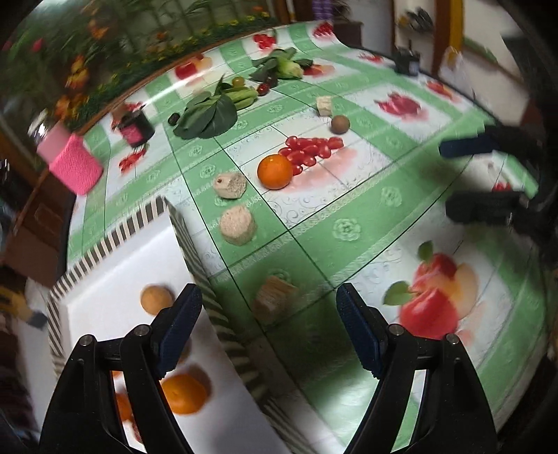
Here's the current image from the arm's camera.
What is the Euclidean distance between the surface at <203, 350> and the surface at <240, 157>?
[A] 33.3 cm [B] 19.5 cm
[B] 19.5 cm

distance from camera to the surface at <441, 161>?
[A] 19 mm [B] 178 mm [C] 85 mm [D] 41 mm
[B] 178 mm

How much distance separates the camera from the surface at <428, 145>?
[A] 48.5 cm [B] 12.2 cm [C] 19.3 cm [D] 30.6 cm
[C] 19.3 cm

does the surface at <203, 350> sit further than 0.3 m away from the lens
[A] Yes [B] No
[B] No

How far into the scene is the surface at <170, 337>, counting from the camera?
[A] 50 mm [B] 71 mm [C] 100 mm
[B] 71 mm

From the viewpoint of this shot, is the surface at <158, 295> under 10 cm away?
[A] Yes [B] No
[B] No

